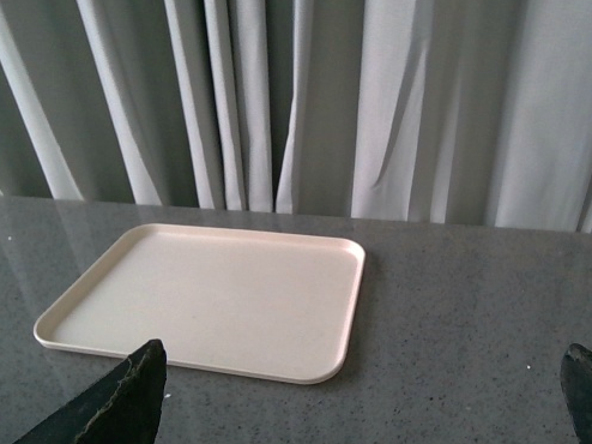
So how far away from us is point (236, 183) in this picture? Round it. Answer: Approximately 67 cm
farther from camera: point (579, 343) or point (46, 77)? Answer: Point (46, 77)
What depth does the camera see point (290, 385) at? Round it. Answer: Approximately 40 cm
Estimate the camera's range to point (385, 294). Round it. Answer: Approximately 50 cm
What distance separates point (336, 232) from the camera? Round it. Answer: Approximately 63 cm
